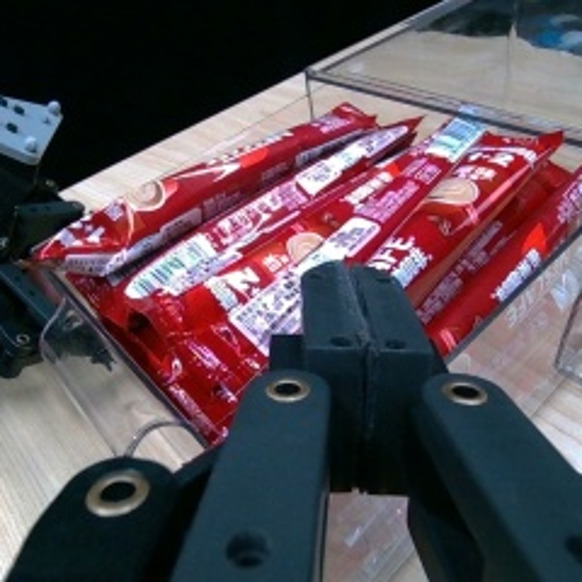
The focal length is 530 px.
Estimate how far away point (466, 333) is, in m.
0.131
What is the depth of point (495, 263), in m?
0.147
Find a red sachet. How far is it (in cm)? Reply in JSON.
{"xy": [146, 217], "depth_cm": 17.9}
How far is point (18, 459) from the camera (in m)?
0.243
